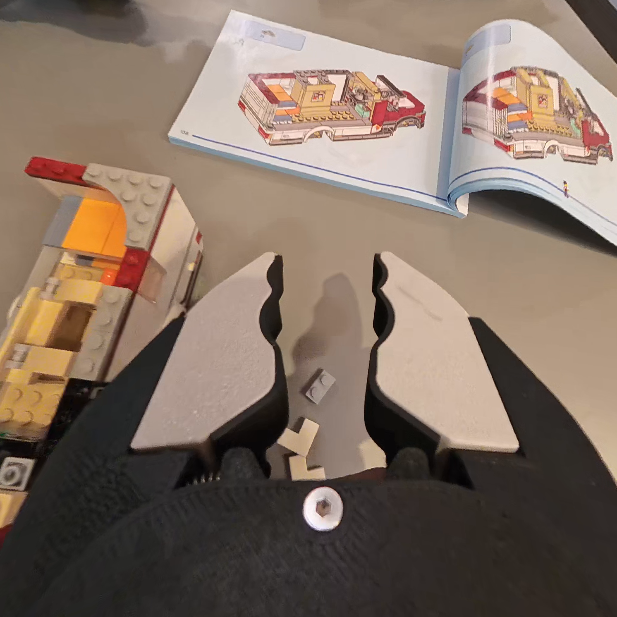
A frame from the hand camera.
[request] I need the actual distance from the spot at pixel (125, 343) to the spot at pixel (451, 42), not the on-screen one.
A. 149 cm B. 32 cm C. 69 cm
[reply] B
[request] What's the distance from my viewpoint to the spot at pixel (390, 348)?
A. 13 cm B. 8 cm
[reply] B
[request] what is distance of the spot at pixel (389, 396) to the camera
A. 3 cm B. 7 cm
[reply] B
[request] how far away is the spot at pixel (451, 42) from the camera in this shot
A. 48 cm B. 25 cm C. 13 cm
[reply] B
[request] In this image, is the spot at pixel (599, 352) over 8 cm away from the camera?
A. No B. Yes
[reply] B
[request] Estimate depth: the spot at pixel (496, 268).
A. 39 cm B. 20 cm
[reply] B
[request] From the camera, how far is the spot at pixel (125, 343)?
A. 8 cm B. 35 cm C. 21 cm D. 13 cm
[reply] D
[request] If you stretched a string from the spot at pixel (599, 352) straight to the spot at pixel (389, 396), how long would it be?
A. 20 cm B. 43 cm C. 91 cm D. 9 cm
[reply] A
